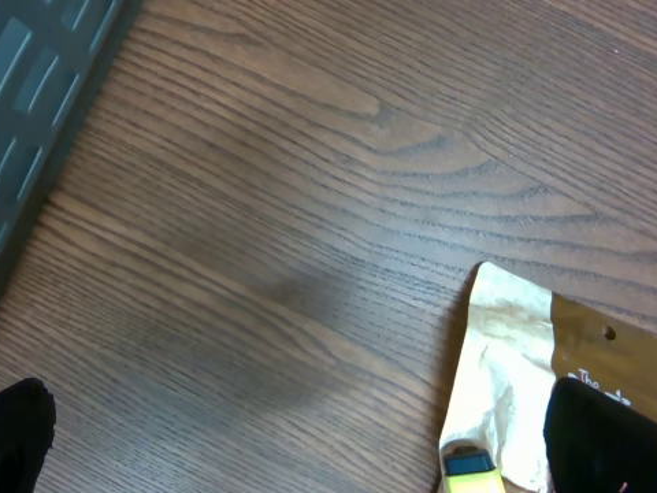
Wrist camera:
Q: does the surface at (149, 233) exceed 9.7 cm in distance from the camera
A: yes
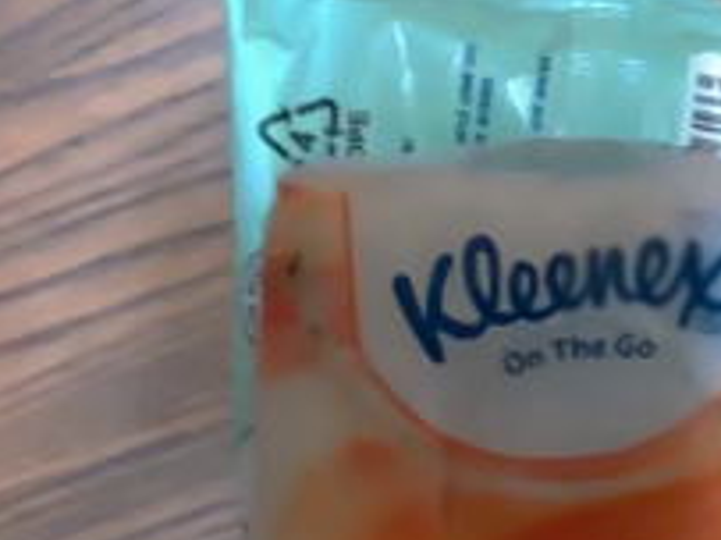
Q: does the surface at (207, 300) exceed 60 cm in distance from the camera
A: no
